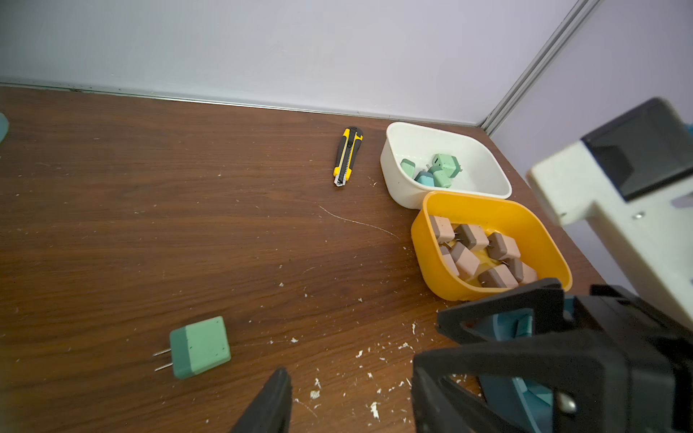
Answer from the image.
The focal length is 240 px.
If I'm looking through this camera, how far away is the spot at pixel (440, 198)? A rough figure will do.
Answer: Close to 40 centimeters.
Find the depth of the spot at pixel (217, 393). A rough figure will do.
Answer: It's roughly 24 centimeters from the lens.
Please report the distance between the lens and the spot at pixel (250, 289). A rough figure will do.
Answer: I'd say 30 centimeters.
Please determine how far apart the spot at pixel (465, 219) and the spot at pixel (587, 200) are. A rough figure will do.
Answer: 36 centimeters
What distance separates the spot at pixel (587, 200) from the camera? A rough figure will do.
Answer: 11 centimeters.
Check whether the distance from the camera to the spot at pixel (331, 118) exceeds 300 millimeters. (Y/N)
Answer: Y
